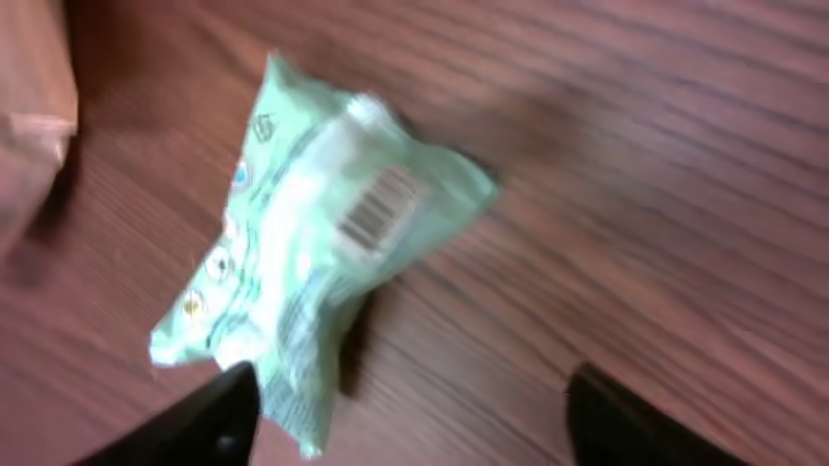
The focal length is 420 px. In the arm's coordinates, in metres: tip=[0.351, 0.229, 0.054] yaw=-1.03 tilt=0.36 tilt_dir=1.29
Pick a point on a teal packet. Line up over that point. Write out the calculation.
Teal packet: pixel (352, 196)
Going straight down, the gripper lands at: (454, 298)
Error right in the picture ≈ -0.026 m
Error up in the picture ≈ 0.039 m
Picture right, in the arm's axes = (cos(yaw), sin(yaw)) = (cos(-1.03), sin(-1.03)) = (0.515, -0.857)
Picture up, in the arm's axes = (-sin(yaw), cos(yaw)) = (0.857, 0.515)
Move = error right × picture right + error up × picture up = -0.026 × (0.515, -0.857) + 0.039 × (0.857, 0.515) = (0.020, 0.042) m
Goal = tip + move = (0.351, 0.229) + (0.020, 0.042) = (0.371, 0.271) m
Length of the move = √(0.020² + 0.042²) = 0.047 m
Lined up before the move (within 0.02 m)? 0.047 ≥ 0.02, so no
